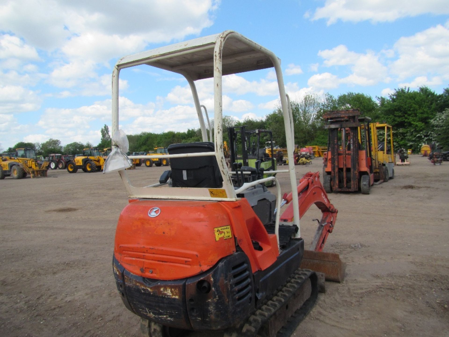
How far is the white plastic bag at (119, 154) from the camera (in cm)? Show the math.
Opposite edges: (118, 130), (117, 171)
Real span ≈ 32.5 cm
Apparent span = √((118 − 117)² + (171 − 130)²) = 41 px
Focal length ≈ 360 px
Distance from the camera = focal length × real span / apparent span = 360 × 32.5 / 41 = 285.4 cm
